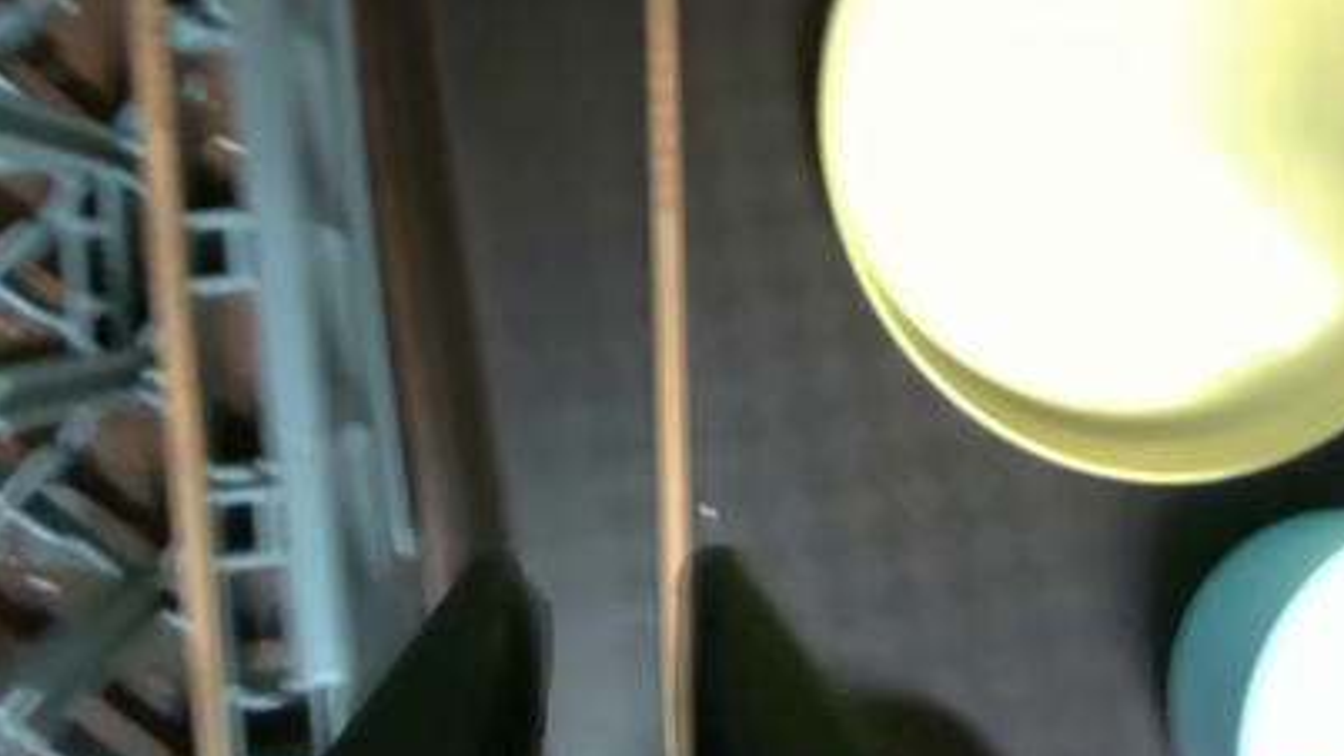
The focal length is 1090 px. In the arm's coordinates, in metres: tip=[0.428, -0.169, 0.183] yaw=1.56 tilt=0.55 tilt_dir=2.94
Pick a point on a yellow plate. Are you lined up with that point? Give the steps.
Yellow plate: at (1158, 148)
Going straight down, the gripper lands at: (499, 413)
Gap right in the image: about 0.180 m
Gap up in the image: about 0.073 m
Image right, in the arm's axes = (cos(yaw), sin(yaw)) = (cos(1.56), sin(1.56)) = (0.011, 1.000)
Image up, in the arm's axes = (-sin(yaw), cos(yaw)) = (-1.000, 0.011)
Move = gap right * image right + gap up * image up = 0.180 * (0.011, 1.000) + 0.073 * (-1.000, 0.011) = (-0.071, 0.181) m
Target = tip + move = (0.428, -0.169) + (-0.071, 0.181) = (0.357, 0.012) m
Distance to move = sqrt((-0.071)^2 + 0.181^2) = 0.194 m
Lined up (within 0.02 m)? 0.194 >= 0.02, so no
